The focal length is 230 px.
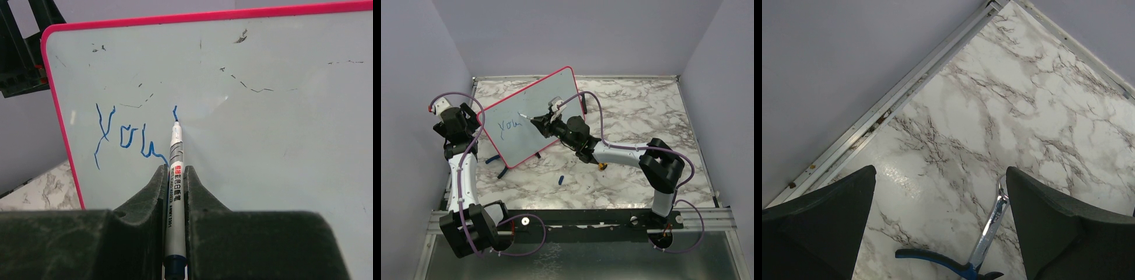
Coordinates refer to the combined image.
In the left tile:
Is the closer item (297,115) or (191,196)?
(191,196)

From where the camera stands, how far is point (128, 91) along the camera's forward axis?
0.21m

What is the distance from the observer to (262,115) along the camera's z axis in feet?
0.58

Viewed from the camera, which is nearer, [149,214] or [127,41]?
[149,214]

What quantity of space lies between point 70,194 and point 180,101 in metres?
0.35

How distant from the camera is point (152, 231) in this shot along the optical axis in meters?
0.07

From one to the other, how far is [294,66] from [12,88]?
292 millimetres

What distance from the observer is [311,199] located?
0.617 ft

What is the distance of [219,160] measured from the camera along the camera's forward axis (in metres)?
0.20

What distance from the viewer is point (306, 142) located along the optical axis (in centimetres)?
17.3

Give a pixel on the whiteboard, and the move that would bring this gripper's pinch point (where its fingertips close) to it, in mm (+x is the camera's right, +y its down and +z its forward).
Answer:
[280, 116], offset (76, -38, 24)

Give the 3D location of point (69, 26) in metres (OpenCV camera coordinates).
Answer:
(-0.109, -0.105, 0.207)

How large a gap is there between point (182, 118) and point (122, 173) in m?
0.10

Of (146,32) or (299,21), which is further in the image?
(146,32)

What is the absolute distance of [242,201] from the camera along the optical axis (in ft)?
0.69

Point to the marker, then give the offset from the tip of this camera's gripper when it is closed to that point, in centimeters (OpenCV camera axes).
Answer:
(176, 157), offset (-0.2, -0.9, 0.6)

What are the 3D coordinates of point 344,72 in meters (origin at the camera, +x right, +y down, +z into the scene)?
(0.104, -0.046, 0.149)

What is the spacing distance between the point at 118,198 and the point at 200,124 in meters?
0.14

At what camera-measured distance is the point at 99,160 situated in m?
0.26
